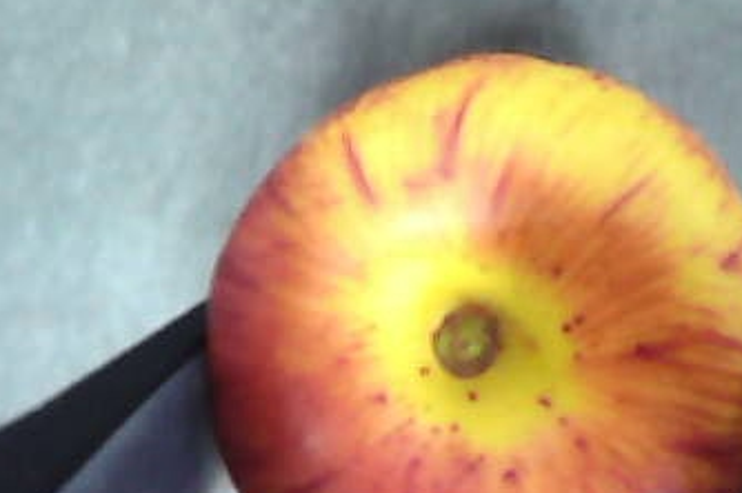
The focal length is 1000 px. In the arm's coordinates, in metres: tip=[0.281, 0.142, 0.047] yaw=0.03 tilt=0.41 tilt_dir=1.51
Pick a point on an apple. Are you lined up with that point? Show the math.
Apple: pixel (492, 338)
Spot straight below the gripper: (496, 323)
Offset right in the picture ≈ -0.003 m
Offset up in the picture ≈ 0.004 m
Picture right, in the arm's axes = (cos(yaw), sin(yaw)) = (cos(0.03), sin(0.03)) = (1.000, 0.030)
Picture up, in the arm's axes = (-sin(yaw), cos(yaw)) = (-0.030, 1.000)
Move = offset right × picture right + offset up × picture up = -0.003 × (1.000, 0.030) + 0.004 × (-0.030, 1.000) = (-0.003, 0.004) m
New position = tip + move = (0.281, 0.142) + (-0.003, 0.004) = (0.278, 0.146) m
Length of the move = √((-0.003)² + 0.004²) = 0.005 m
Lined up (within 0.02 m)? 0.005 < 0.02, so yes
